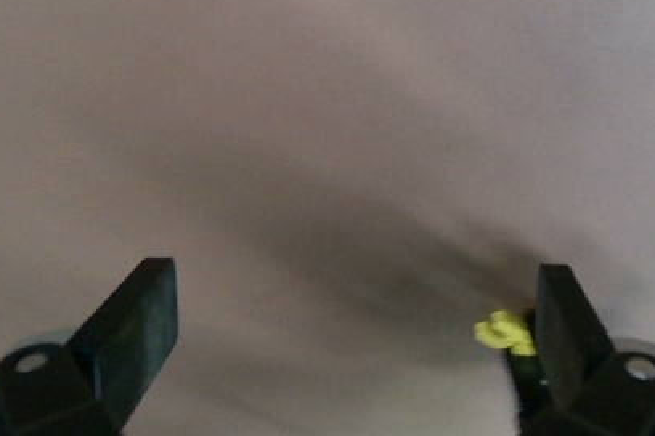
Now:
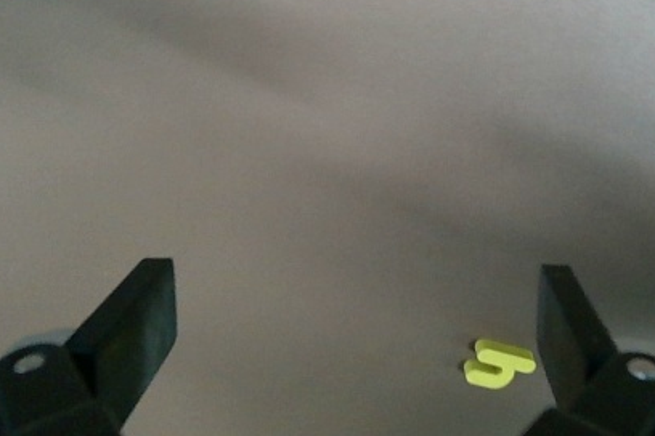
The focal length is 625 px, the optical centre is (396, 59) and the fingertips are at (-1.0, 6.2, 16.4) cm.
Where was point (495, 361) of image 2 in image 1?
[497, 326]
